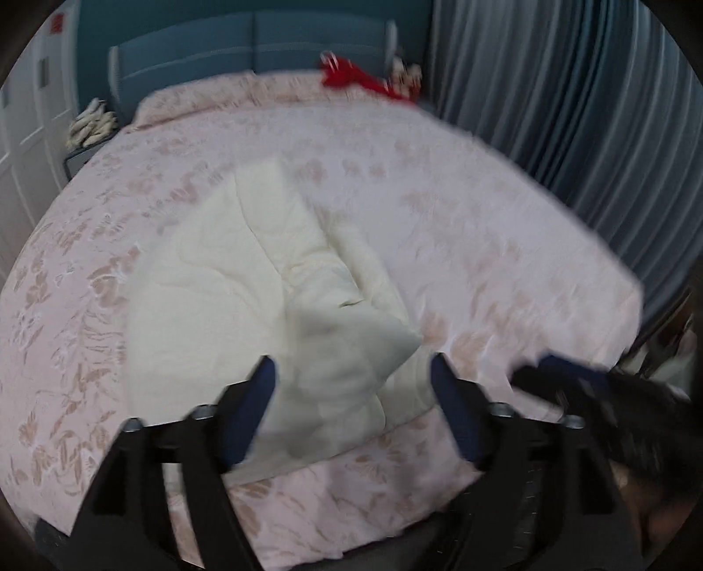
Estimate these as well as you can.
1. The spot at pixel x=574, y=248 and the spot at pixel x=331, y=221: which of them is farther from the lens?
the spot at pixel x=574, y=248
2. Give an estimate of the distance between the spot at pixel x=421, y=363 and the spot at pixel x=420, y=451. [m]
approx. 0.100 m
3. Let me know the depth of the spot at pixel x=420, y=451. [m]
approx. 0.224 m
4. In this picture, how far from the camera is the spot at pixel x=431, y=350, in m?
approx. 0.301 m
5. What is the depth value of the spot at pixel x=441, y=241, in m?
approx. 0.449 m
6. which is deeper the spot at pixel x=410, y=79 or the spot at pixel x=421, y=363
the spot at pixel x=410, y=79
